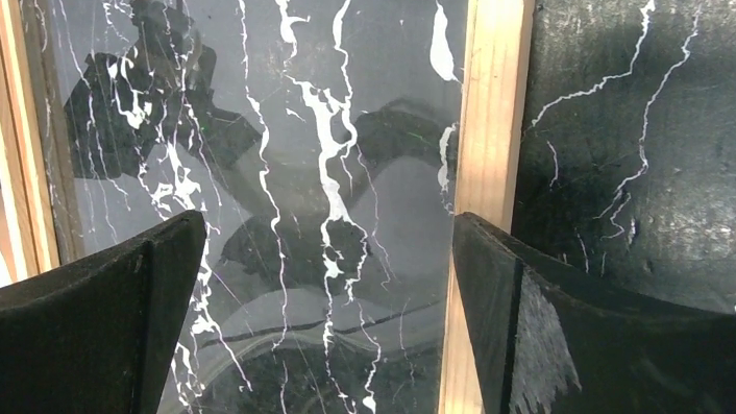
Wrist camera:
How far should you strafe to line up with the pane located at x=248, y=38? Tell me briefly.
Just about 0.037 m left.

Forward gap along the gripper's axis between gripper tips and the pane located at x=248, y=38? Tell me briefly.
Roughly 0.096 m.

